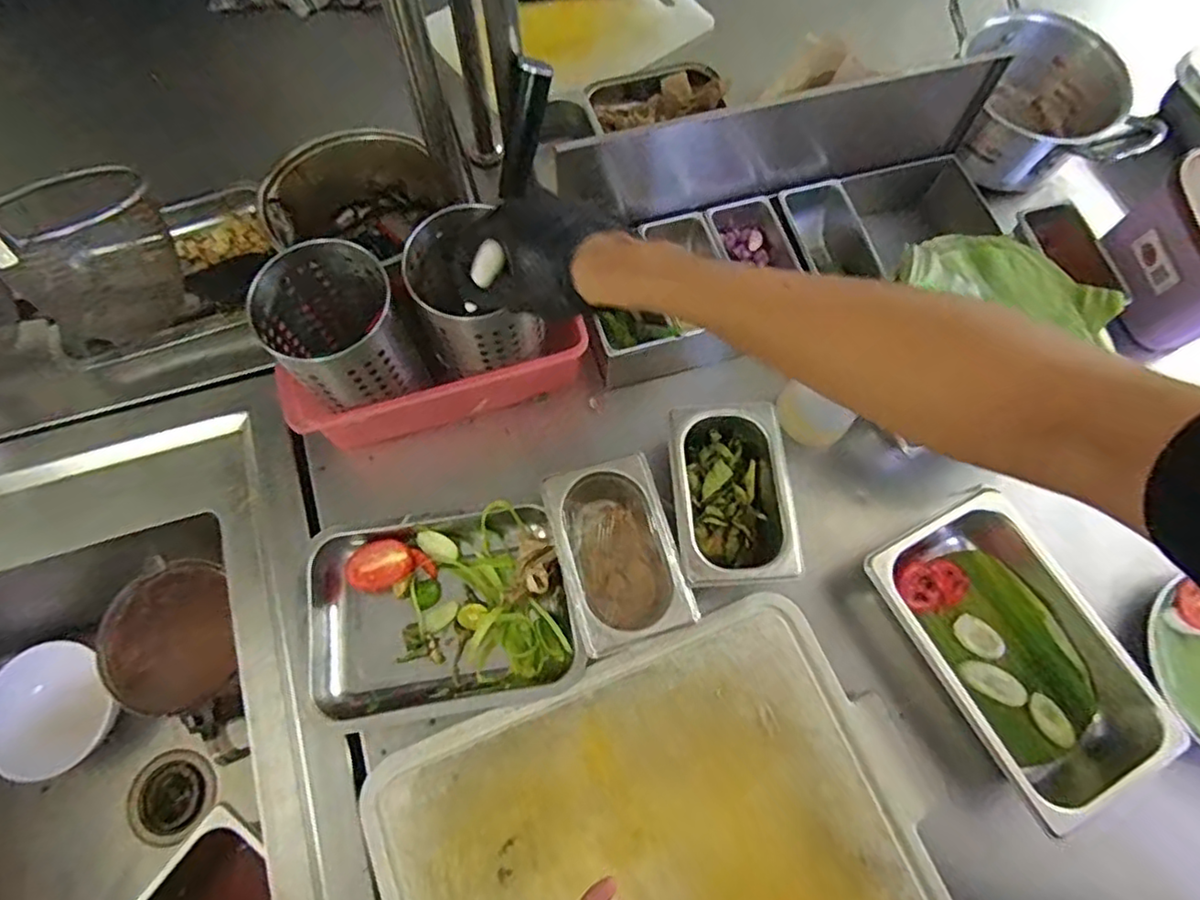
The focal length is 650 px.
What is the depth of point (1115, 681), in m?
0.57
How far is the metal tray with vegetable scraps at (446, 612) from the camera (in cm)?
62.0
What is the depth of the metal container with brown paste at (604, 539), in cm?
62.9
